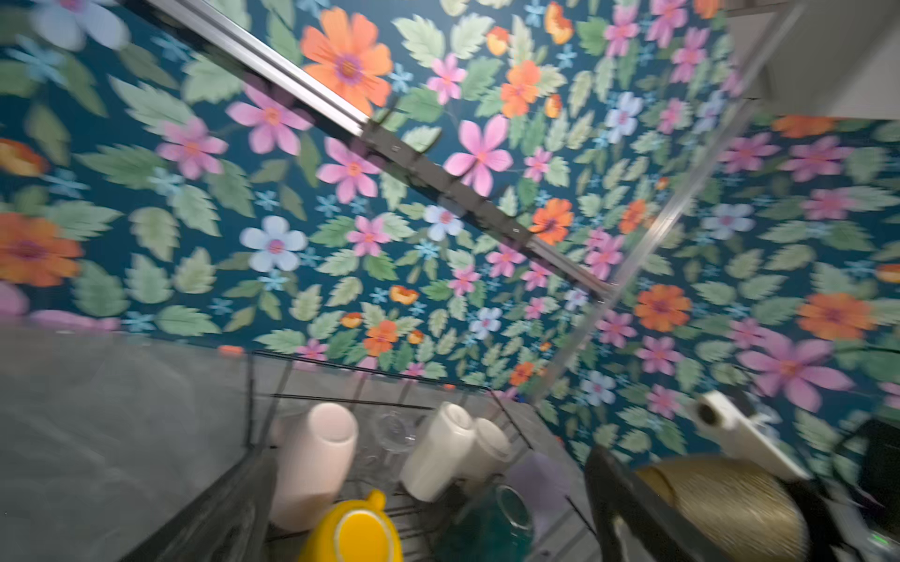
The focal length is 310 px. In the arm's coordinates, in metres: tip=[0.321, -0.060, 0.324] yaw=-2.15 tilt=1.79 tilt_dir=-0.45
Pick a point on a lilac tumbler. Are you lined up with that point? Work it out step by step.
Lilac tumbler: pixel (536, 478)
Spot straight below the gripper: below the image
Offset right in the image ≈ 0.243 m
Offset up in the image ≈ 0.274 m
Image right, in the arm's axes = (cos(yaw), sin(yaw)) = (cos(-2.15), sin(-2.15)) = (-0.547, -0.837)
Image up, in the arm's axes = (-sin(yaw), cos(yaw)) = (0.837, -0.547)
Move = offset right × image right + offset up × image up = 0.243 × (-0.547, -0.837) + 0.274 × (0.837, -0.547) = (0.096, -0.353) m
Goal = tip + move = (0.321, -0.060) + (0.096, -0.353) = (0.417, -0.413) m
Distance to move = √(0.096² + (-0.353)²) = 0.366 m
Lined up (within 0.02 m)? 0.366 ≥ 0.02, so no
